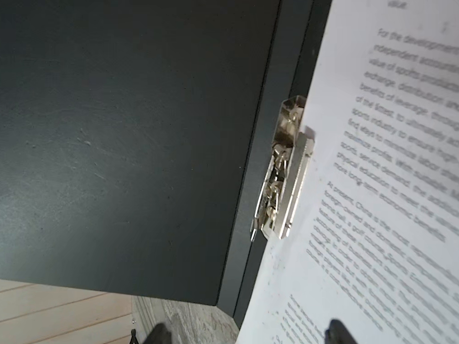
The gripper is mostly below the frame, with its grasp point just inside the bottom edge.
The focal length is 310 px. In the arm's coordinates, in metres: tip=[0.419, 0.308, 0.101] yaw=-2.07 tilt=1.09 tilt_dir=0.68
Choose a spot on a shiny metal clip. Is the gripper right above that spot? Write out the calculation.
Shiny metal clip: pixel (283, 167)
Going straight down, the gripper lands at: (400, 274)
Error right in the image ≈ -0.076 m
Error up in the image ≈ 0.036 m
Image right, in the arm's axes = (cos(yaw), sin(yaw)) = (cos(-2.07), sin(-2.07)) = (-0.479, -0.878)
Image up, in the arm's axes = (-sin(yaw), cos(yaw)) = (0.878, -0.479)
Move = error right · image right + error up · image up = -0.076 · (-0.479, -0.878) + 0.036 · (0.878, -0.479) = (0.068, 0.049) m
Goal = tip + move = (0.419, 0.308) + (0.068, 0.049) = (0.487, 0.357) m
Distance to move = √(0.068² + 0.049²) = 0.084 m
Lined up (within 0.02 m)? 0.084 ≥ 0.02, so no
